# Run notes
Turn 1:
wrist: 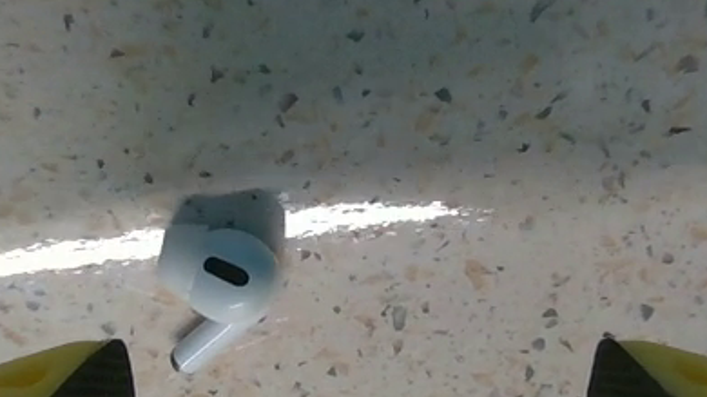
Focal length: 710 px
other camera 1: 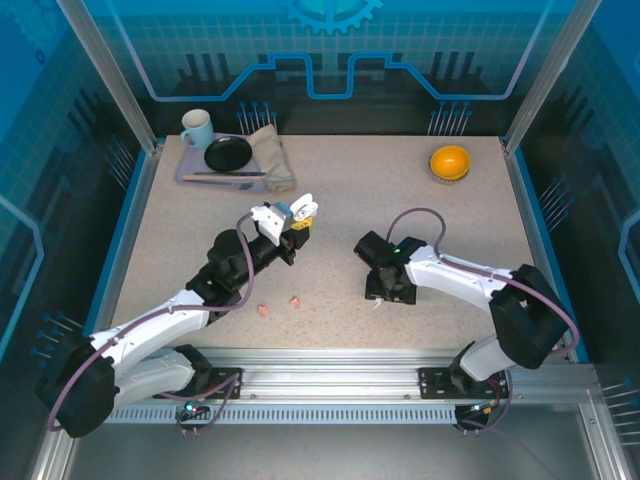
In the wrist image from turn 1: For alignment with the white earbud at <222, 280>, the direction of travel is left.
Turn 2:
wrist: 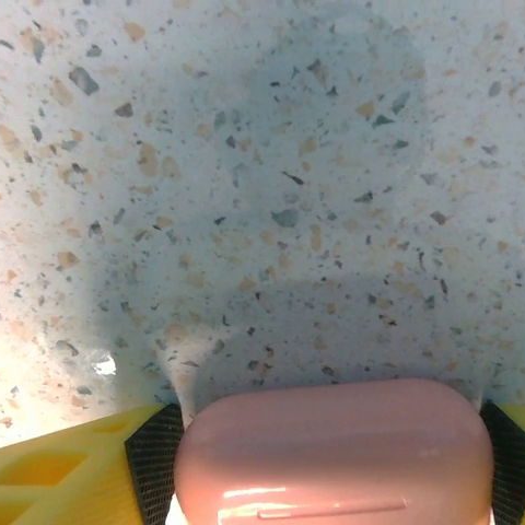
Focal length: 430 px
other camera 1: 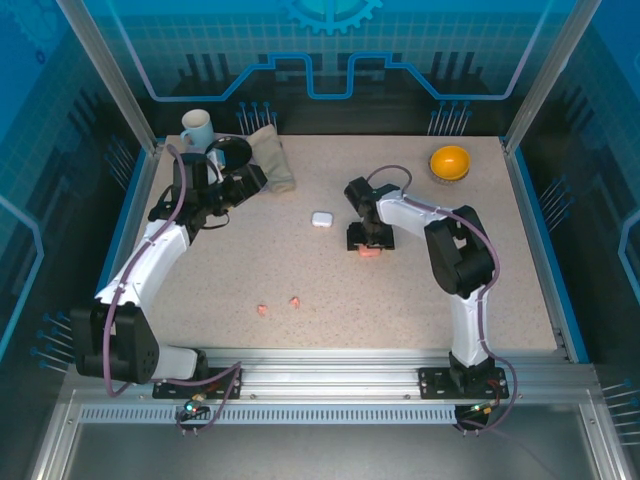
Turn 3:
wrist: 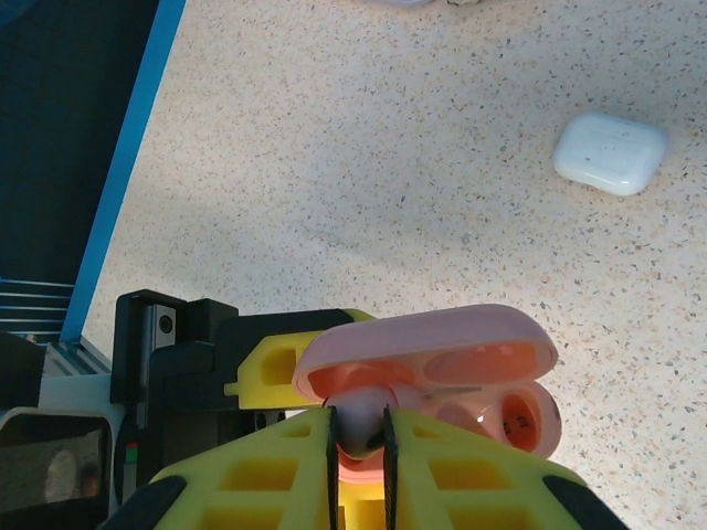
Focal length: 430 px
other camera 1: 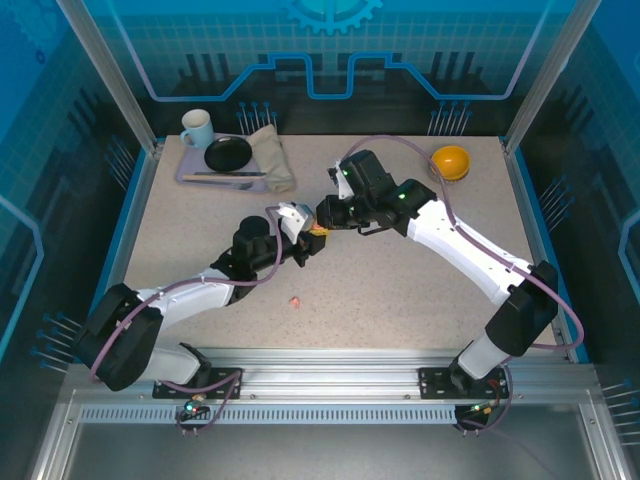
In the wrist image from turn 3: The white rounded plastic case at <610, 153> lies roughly 25.3 centimeters from the fingertips.
